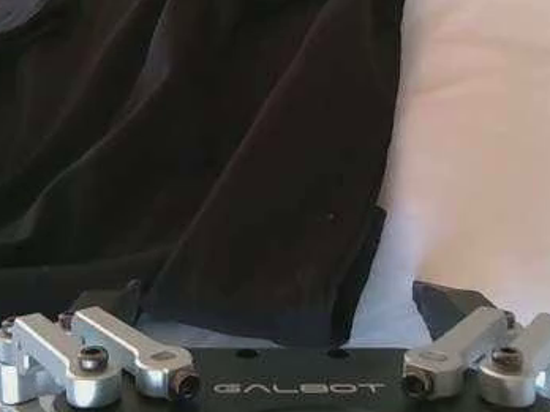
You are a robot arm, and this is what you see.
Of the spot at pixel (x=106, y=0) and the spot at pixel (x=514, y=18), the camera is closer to the spot at pixel (x=514, y=18).
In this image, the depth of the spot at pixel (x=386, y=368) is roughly 5.3 inches.
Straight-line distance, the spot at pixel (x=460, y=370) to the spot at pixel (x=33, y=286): 7.8 inches.
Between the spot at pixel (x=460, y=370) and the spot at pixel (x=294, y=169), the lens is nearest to the spot at pixel (x=460, y=370).
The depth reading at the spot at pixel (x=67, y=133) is 15.4 inches.
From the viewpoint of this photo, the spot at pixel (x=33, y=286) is 10.5 inches away.
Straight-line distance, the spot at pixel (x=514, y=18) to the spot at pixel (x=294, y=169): 5.4 inches.
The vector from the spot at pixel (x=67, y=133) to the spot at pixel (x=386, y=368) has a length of 12.2 inches.
